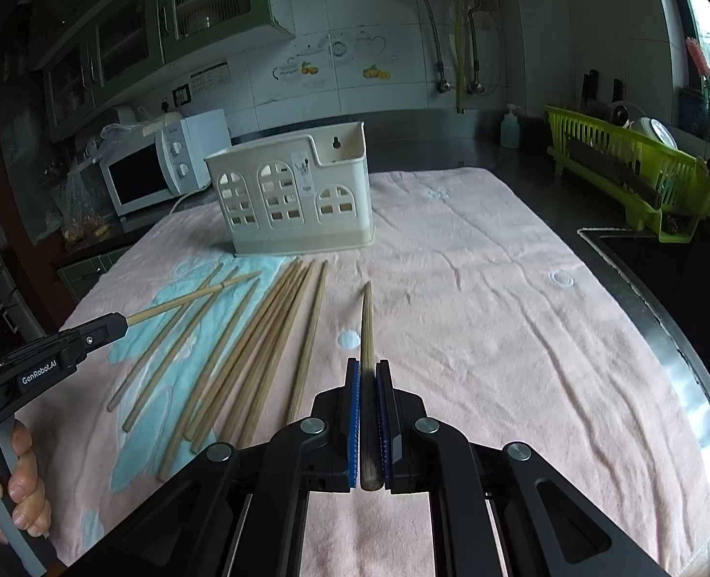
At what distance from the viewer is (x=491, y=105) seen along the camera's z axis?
3.032 ft

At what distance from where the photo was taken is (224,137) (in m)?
0.946

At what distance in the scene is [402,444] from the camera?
7.2cm

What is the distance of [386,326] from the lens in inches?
10.00

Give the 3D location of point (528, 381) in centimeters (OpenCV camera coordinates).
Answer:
(12.7, 6.8, 18.6)

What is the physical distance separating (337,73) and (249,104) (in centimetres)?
36.1

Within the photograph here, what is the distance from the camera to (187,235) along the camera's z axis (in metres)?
0.501

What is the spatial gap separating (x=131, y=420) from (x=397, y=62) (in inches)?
48.11

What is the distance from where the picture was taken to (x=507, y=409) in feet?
0.567

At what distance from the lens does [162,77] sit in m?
0.727

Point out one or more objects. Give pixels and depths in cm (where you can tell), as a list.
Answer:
- sink [681,274]
- holder [292,196]: 33.0 cm

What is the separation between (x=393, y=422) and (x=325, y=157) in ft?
1.130

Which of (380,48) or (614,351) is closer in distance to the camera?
(614,351)

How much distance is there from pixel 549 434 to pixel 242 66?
4.341ft

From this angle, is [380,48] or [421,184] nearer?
[421,184]

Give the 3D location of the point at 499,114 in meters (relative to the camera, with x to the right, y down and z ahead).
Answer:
(0.561, -0.690, 0.937)

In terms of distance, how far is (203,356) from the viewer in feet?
0.830

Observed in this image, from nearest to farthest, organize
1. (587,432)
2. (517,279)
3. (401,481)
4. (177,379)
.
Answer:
(401,481), (587,432), (177,379), (517,279)
